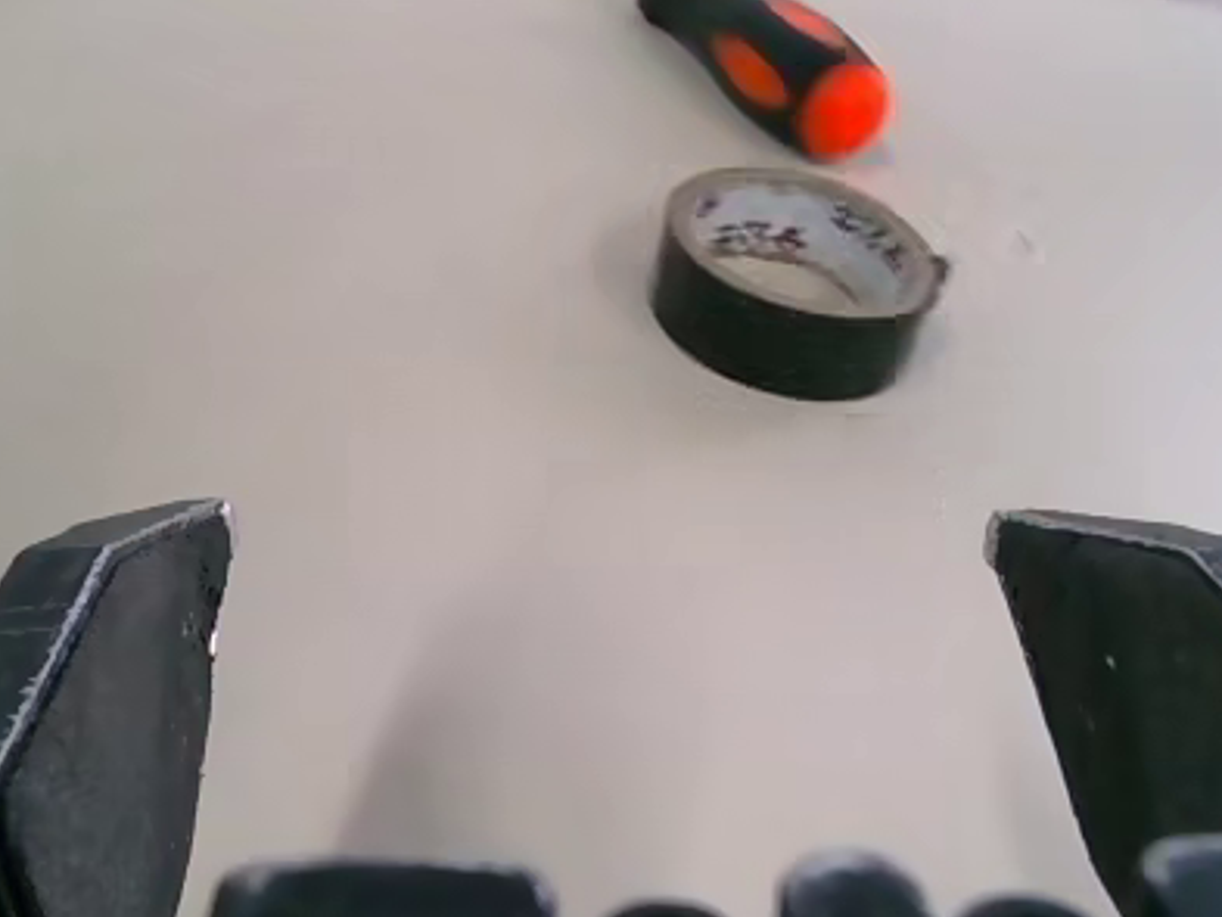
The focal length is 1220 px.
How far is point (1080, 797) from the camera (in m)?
0.092
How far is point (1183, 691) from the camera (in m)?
0.077
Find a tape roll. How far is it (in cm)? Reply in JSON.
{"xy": [834, 312], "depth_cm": 20.8}
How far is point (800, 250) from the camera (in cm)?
24.7
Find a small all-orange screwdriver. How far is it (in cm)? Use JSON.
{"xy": [778, 60], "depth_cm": 28.4}
